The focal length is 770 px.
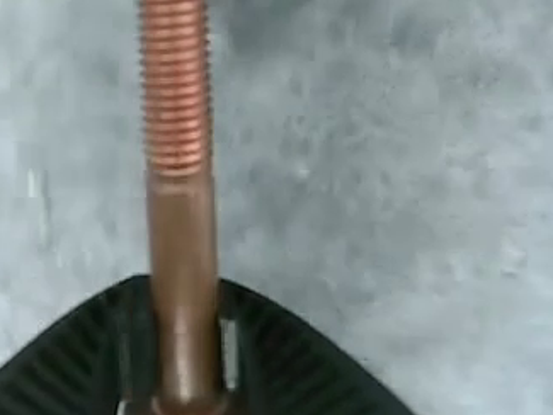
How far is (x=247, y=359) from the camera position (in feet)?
0.348

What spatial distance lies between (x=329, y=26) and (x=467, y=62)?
31 mm

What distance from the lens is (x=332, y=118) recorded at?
17.0 centimetres

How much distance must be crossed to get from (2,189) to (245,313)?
0.284 feet

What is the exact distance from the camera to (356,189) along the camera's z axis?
0.180 metres

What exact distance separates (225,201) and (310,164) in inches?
0.86

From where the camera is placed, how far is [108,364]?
0.107 m

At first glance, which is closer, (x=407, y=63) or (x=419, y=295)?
(x=407, y=63)

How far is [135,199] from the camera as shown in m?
0.178

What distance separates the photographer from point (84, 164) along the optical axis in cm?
17.2

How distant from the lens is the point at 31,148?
16.9cm

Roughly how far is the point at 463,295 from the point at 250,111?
7.5cm

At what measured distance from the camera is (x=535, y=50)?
0.164 m

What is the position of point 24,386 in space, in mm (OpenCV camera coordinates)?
(-33, 23, 100)

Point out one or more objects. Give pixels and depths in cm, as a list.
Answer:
- copper bolt (176, 85): 9.8 cm
- grey mat (535, 17): 16.0 cm

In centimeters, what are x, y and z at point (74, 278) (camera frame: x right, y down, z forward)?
(-5.0, 1.8, 18.9)

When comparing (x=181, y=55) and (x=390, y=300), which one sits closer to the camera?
(x=181, y=55)
